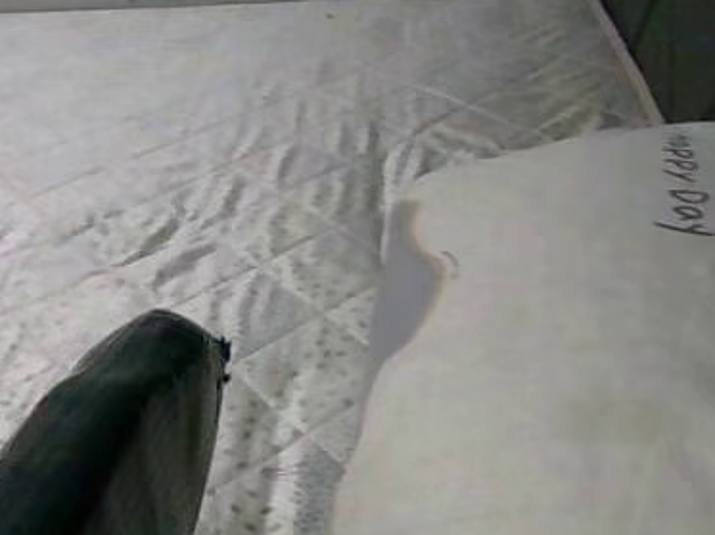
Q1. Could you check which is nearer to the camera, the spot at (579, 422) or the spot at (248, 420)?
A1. spot at (579, 422)

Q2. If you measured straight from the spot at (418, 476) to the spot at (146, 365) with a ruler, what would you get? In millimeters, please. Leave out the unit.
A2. 296

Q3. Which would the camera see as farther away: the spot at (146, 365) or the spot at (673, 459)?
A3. spot at (673, 459)

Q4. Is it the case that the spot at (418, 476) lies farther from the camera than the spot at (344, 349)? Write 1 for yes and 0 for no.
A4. 0

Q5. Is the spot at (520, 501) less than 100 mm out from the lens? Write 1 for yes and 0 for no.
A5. 0

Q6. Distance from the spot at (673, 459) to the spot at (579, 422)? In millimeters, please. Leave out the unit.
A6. 43

